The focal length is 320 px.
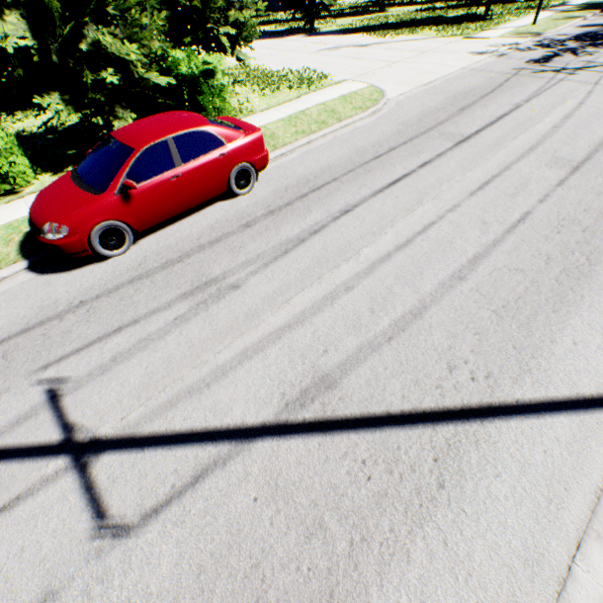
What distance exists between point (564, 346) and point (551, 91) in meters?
11.3

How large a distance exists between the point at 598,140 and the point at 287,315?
9301 millimetres

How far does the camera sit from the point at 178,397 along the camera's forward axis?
3957mm

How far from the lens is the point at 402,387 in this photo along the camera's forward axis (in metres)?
3.80

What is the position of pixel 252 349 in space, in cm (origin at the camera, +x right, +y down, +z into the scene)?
(-67, 67, 437)

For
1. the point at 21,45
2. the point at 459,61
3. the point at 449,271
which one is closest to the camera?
the point at 449,271

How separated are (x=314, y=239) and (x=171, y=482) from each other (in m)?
4.40

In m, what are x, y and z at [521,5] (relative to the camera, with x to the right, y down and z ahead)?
(17.02, -22.85, 24.57)

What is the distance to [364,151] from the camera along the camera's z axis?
858 cm

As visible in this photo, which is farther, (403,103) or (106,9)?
(403,103)

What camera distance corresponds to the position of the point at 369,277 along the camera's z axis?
518 cm

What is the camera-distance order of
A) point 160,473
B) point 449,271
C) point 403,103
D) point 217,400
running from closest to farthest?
point 160,473 < point 217,400 < point 449,271 < point 403,103

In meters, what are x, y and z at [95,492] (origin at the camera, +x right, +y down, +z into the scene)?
(-2.14, 1.99, 3.29)

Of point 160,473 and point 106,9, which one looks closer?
point 160,473

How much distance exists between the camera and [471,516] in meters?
2.88

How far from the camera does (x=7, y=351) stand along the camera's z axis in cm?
473

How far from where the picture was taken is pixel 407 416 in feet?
11.7

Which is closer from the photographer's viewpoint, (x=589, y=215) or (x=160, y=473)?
(x=160, y=473)

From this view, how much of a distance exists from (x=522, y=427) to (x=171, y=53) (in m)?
14.7

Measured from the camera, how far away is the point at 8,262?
20.1ft

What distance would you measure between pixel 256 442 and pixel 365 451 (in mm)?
1190

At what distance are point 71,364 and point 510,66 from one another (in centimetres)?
1814

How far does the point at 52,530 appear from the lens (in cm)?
308
